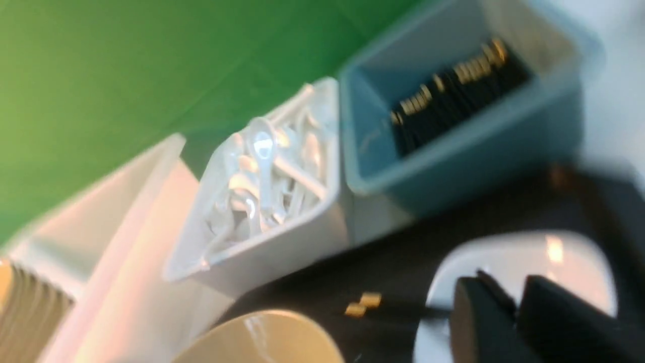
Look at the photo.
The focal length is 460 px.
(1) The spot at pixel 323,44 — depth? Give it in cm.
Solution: The spot at pixel 323,44 sits about 64.8 cm away.
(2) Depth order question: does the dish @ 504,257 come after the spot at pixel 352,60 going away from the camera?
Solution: No.
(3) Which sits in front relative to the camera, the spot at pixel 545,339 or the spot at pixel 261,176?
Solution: The spot at pixel 545,339 is nearer the lens.
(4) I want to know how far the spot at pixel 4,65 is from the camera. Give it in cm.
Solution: 66.4 cm.
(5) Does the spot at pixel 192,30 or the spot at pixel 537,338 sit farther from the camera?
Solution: The spot at pixel 192,30 is more distant.
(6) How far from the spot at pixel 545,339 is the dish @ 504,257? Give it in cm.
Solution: Roughly 28.2 cm in a straight line.
